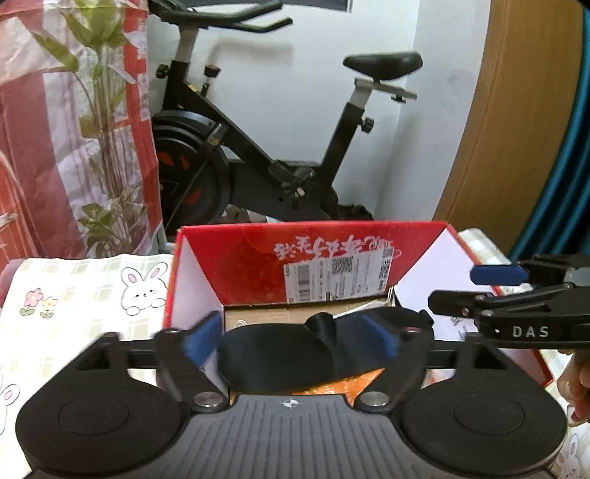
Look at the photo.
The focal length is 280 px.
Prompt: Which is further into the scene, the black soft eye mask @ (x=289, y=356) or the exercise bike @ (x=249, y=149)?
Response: The exercise bike.

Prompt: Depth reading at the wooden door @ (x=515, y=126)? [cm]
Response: Maybe 48.4 cm.

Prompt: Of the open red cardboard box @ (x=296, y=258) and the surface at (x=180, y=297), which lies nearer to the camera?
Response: The surface at (x=180, y=297) is nearer.

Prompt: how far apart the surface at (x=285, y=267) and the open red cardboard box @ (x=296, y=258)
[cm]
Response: 1.6 cm or so.

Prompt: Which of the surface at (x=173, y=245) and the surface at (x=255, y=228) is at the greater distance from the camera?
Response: The surface at (x=173, y=245) is more distant.

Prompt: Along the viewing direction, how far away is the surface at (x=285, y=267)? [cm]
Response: Depth: 30.3 cm.

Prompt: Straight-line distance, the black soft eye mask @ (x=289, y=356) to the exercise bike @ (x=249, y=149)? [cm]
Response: About 79.5 cm apart.

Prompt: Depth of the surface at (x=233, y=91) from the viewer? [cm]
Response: Maybe 103.6 cm.

